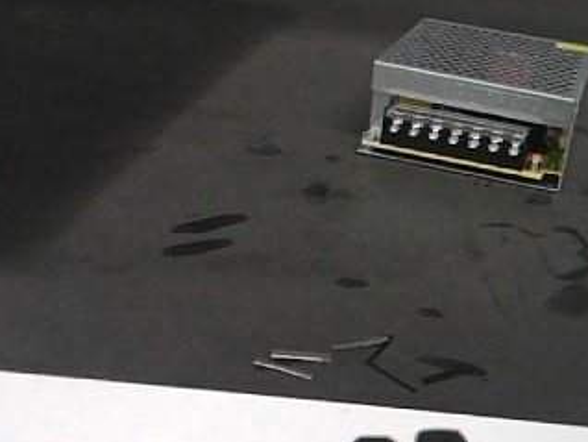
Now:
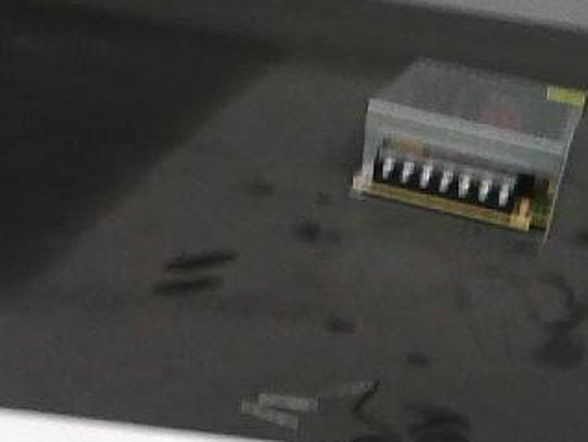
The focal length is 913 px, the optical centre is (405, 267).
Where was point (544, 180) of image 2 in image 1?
[555, 133]
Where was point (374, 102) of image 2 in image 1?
[380, 63]
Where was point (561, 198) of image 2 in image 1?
[573, 151]
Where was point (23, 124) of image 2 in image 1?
[28, 96]
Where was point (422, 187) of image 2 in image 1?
[431, 146]
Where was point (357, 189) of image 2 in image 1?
[366, 148]
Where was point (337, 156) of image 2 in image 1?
[345, 116]
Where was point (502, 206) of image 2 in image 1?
[512, 161]
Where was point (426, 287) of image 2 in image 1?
[437, 241]
